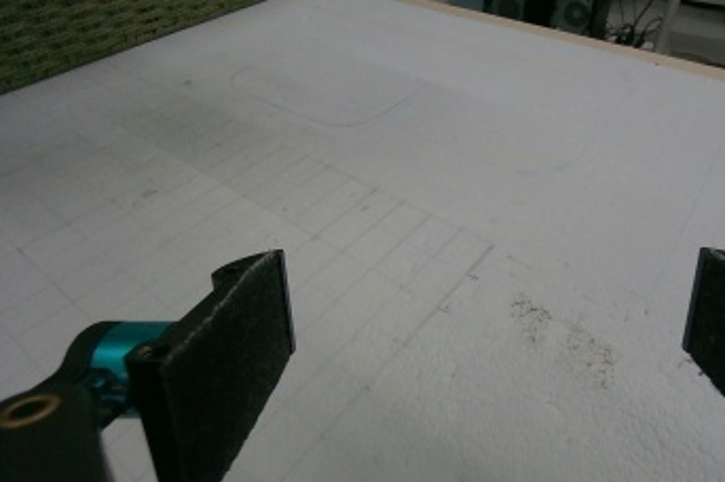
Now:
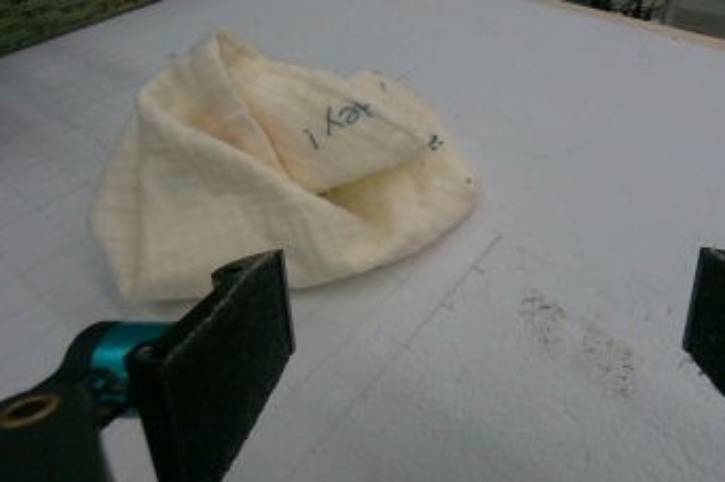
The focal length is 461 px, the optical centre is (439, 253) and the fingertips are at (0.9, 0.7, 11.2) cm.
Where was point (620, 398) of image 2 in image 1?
[599, 390]
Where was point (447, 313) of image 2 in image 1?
[443, 315]
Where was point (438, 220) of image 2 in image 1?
[434, 232]
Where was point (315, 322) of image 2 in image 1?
[322, 323]
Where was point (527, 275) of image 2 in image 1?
[516, 281]
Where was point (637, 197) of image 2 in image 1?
[619, 210]
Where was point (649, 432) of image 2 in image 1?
[626, 419]
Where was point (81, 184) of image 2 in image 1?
[107, 201]
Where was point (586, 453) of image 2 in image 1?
[568, 438]
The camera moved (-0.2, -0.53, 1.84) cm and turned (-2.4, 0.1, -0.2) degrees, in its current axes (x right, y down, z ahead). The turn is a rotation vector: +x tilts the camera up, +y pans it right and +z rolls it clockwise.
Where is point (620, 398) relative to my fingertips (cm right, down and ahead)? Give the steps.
In image 1: (599, 390)
Lens distortion: small
Without the rotation = (599, 390) rotated by (2.4, -0.1, 0.2) degrees = (596, 370)
Disparity in y = 370 − 398 = -28 px
Pixels from centre = 370 − 253 = 117 px
Depth = (focal length × move down − pixels from centre × move ahead) / disparity = (461 × (-0.53) − 117 × 1.84) / (-28) = (-244.33 − 215.28) / (-28) = -459.61 / (-28) = 16.4 cm
Right of the camera = (x − centre x) × depth / focal length = (620 − 439) × 16.4 / 461 = 6.4 cm
Down from the camera = (y − centre y) × depth / focal length = (398 − 253) × 16.4 / 461 = 5.2 cm
From the fingertips = (right, down, depth) − fingertips = (6.4, 5.2, 16.4) − (0.9, 0.7, 11.2) = (5.5, 4.5, 5.2) cm
Between the fingers? no
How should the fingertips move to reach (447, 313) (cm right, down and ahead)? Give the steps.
In image 1: (443, 315)
Lens distortion: small
Without the rotation = (443, 315) rotated by (2.4, -0.1, 0.2) degrees = (442, 295)
Disparity in y = 295 − 313 = -18 px
Pixels from centre = 295 − 253 = 42 px
Depth = (focal length × move down − pixels from centre × move ahead) / disparity = (461 × (-0.53) − 42 × 1.84) / (-18) = (-244.33 − 77.28) / (-18) = -321.61 / (-18) = 17.9 cm
Right of the camera = (x − centre x) × depth / focal length = (447 − 439) × 17.9 / 461 = 0.3 cm
Down from the camera = (y − centre y) × depth / focal length = (313 − 253) × 17.9 / 461 = 2.3 cm
From the fingertips = (right, down, depth) − fingertips = (0.3, 2.3, 17.9) − (0.9, 0.7, 11.2) = (-0.6, 1.6, 6.7) cm
Between the fingers? no
